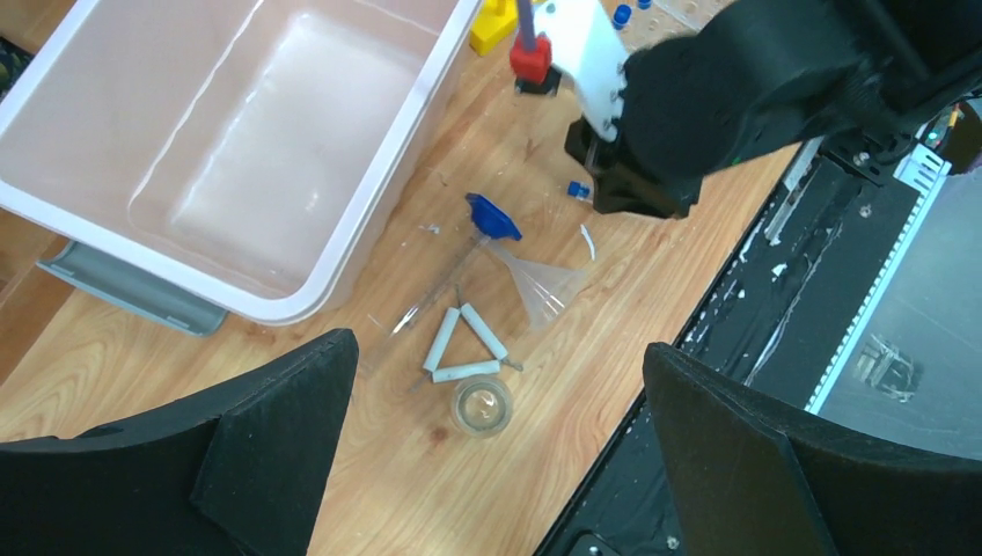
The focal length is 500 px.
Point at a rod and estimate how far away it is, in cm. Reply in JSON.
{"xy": [484, 331], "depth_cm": 41.4}
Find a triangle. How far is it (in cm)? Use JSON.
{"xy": [444, 338], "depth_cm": 40.7}
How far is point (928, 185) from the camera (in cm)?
47.9
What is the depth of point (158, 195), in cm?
38.1
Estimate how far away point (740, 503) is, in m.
0.088
